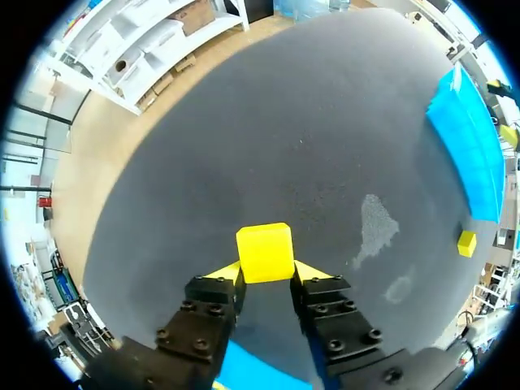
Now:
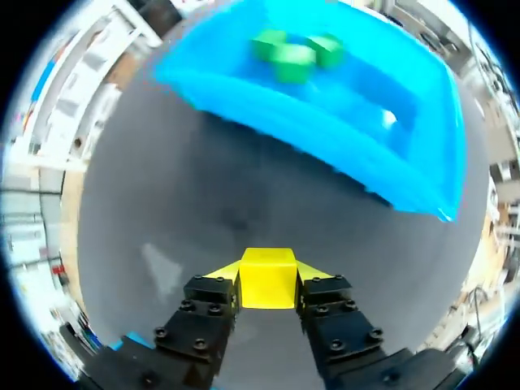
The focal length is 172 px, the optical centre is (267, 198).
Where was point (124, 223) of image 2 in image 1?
[339, 160]
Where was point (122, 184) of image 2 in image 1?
[343, 114]
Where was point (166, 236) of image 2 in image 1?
[397, 193]
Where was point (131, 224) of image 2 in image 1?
[353, 166]
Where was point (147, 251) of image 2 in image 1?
[369, 204]
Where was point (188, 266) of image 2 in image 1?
[405, 225]
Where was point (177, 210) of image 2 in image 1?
[410, 174]
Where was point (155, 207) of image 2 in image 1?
[392, 162]
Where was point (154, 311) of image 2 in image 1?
hidden
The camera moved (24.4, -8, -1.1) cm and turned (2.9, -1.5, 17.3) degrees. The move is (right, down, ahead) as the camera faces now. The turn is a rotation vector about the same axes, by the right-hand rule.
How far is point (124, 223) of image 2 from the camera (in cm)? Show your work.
Match in image 1: (339, 160)
Lens distortion: too large to triangulate
Depth by eye ~ 16.1 cm
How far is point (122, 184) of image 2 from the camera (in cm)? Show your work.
Match in image 1: (343, 114)
Lens distortion: too large to triangulate
Depth by eye ~ 16.3 cm
